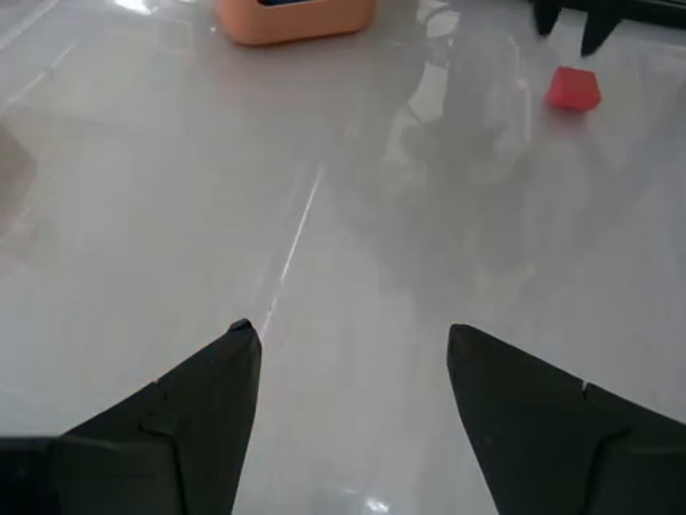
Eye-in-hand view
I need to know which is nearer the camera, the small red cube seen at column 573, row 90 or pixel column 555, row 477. pixel column 555, row 477
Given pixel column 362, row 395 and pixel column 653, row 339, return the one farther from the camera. pixel column 653, row 339
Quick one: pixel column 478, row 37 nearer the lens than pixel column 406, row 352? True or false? false
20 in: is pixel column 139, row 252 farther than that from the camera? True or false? false
